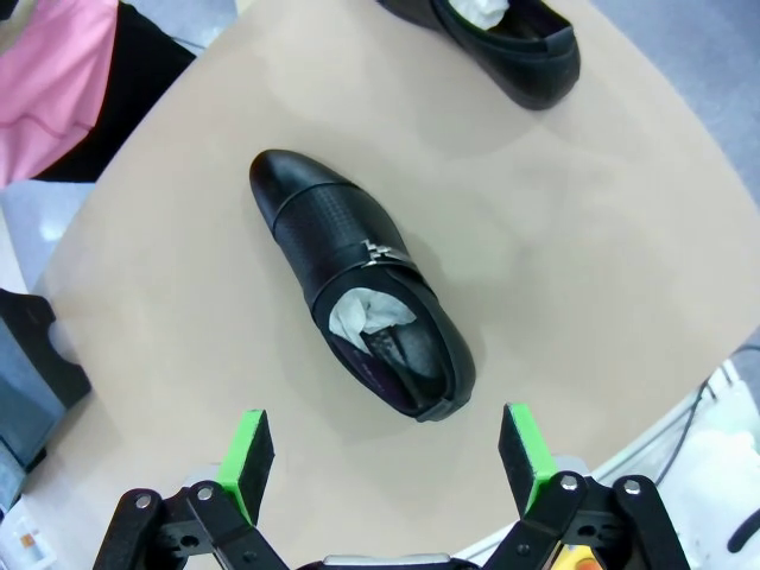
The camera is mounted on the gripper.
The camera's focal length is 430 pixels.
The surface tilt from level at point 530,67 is 75 degrees.
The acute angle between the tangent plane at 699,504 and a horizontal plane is 84 degrees.
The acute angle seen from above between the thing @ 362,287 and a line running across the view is 52 degrees.
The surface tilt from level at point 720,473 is 83 degrees.
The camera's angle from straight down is 14 degrees.
